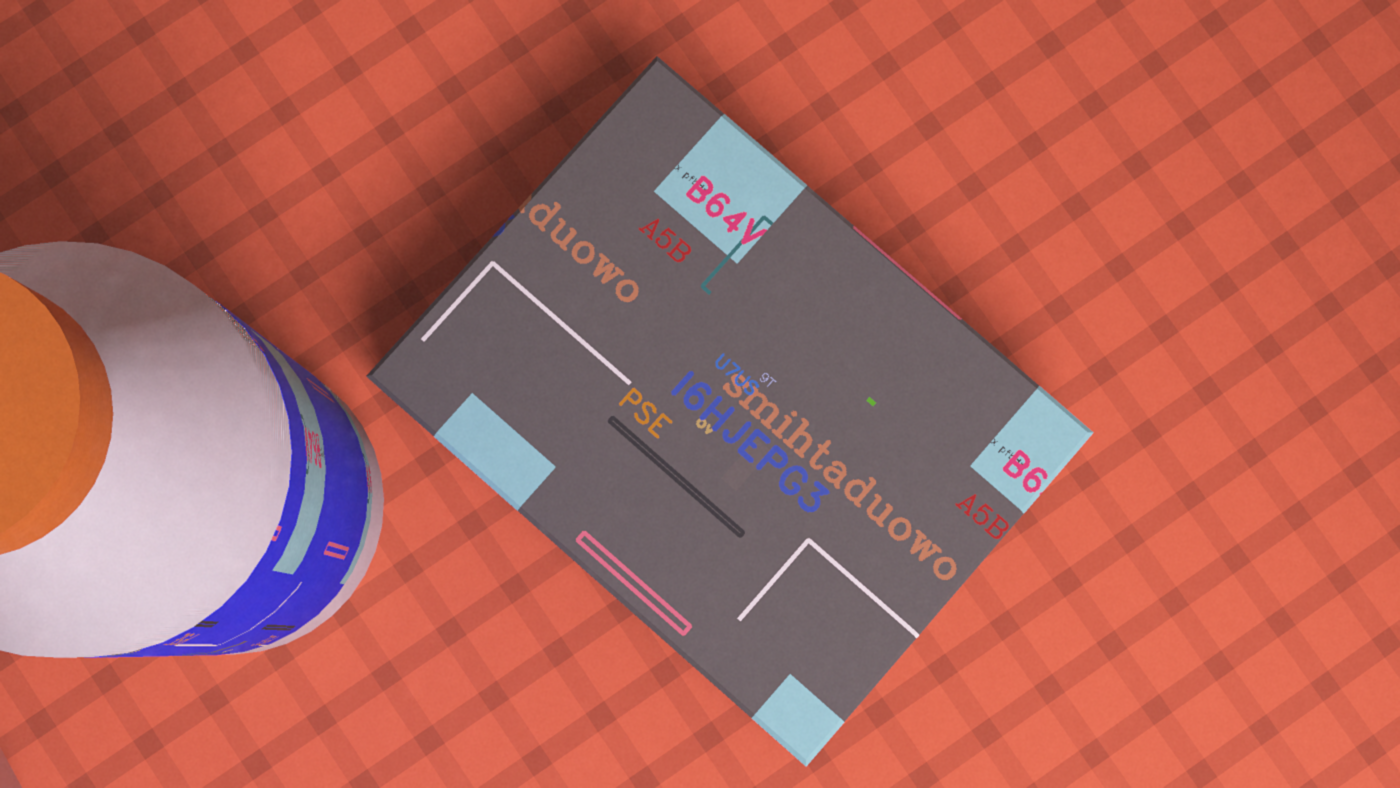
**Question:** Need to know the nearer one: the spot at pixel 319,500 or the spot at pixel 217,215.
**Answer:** The spot at pixel 319,500

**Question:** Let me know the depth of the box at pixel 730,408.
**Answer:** About 13.4 in

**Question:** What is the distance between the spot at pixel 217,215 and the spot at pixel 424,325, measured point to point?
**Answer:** About 2.1 in

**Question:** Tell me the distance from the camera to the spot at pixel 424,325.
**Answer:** About 13.4 in

